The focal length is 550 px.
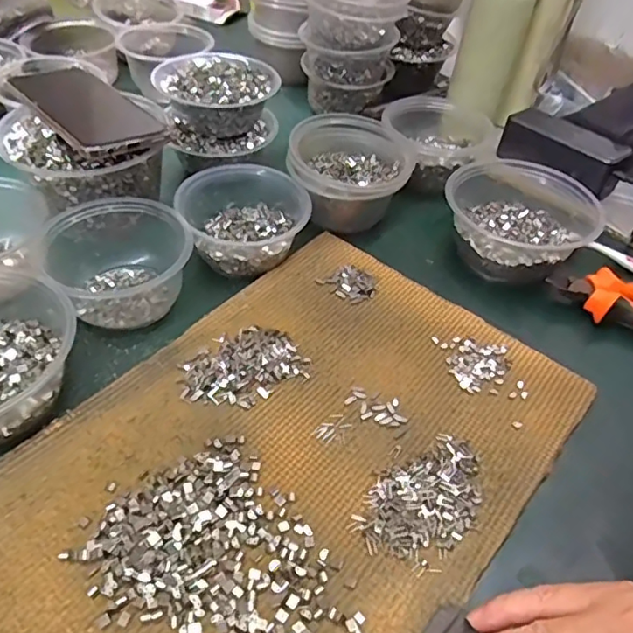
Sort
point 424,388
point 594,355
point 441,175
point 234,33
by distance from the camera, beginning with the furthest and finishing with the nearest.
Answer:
point 234,33, point 441,175, point 594,355, point 424,388

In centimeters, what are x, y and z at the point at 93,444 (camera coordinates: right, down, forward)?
(-14.6, 8.4, 36.2)

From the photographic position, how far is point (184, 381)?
15.52 inches

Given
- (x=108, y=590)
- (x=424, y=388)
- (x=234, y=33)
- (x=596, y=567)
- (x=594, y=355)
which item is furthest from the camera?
(x=234, y=33)

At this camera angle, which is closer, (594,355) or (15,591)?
(15,591)

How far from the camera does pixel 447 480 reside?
348 millimetres

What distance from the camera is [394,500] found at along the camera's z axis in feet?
1.11

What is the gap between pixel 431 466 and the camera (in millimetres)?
357

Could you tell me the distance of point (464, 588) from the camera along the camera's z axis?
1.016 feet

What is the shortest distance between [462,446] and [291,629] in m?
0.16

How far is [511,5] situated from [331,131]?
9.08 inches

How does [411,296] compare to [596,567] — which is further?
[411,296]

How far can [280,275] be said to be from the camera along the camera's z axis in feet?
1.58

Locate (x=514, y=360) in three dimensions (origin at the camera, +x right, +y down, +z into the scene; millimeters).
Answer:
(153, 34, 426)

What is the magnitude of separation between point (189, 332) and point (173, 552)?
0.17 meters

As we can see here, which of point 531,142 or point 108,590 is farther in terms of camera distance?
point 531,142

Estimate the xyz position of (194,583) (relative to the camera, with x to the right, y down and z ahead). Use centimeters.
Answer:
(-6.6, 14.4, 29.9)

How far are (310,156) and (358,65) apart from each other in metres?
0.16

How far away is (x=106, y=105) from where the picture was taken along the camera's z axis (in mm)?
490

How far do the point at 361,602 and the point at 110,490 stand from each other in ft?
0.54

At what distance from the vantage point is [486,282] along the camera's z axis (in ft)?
1.67

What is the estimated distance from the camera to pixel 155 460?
356mm

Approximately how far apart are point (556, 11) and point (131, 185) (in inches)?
18.98
